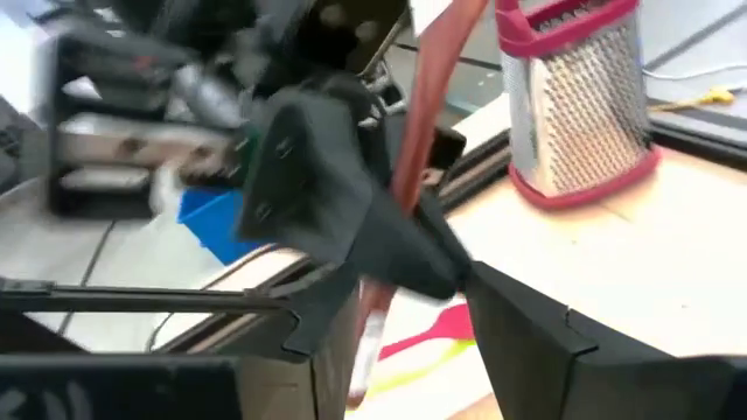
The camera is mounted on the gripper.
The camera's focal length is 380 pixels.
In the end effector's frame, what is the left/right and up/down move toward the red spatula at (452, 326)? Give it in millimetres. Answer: 60mm to the right / 163mm down
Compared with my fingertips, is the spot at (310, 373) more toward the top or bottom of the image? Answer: bottom
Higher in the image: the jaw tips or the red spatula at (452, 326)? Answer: the jaw tips
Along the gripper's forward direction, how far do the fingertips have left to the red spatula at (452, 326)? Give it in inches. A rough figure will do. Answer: 8in
